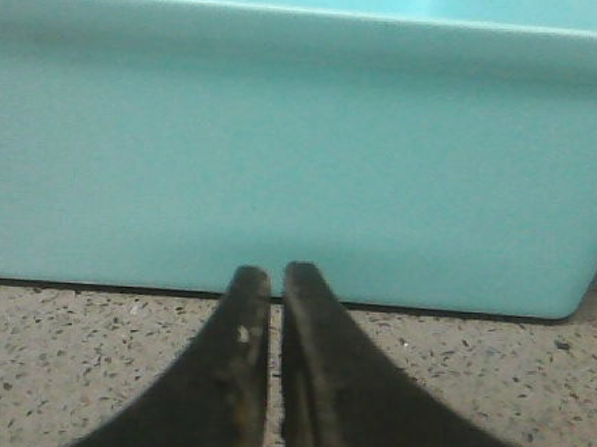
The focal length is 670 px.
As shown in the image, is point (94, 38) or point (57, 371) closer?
point (94, 38)

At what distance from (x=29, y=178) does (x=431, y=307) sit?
136 mm

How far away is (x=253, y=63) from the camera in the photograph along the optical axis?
0.173 metres

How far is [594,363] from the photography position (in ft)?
0.743

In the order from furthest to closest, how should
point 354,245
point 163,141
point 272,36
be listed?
1. point 354,245
2. point 163,141
3. point 272,36

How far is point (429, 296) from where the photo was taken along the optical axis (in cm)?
22.7

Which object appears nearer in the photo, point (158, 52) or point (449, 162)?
point (158, 52)

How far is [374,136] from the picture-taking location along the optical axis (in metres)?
0.187

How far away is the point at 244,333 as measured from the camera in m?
0.088

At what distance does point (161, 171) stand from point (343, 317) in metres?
0.114

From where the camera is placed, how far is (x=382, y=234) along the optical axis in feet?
0.687

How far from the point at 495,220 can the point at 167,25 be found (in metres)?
0.112

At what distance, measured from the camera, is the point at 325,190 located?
199mm

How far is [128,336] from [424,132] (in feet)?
0.361

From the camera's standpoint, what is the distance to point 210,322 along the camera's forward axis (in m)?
0.091

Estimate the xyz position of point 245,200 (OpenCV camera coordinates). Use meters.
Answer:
(-0.016, -0.007, 0.201)

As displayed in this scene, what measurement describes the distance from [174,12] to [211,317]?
0.323 ft

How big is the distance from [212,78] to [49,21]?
0.143ft

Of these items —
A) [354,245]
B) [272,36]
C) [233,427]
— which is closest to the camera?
[233,427]

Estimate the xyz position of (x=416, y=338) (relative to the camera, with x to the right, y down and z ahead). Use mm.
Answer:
(38, 37, 225)

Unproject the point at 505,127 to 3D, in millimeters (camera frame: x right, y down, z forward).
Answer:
(57, -27, 186)

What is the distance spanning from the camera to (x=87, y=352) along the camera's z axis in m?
0.206

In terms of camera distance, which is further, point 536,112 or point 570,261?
point 570,261
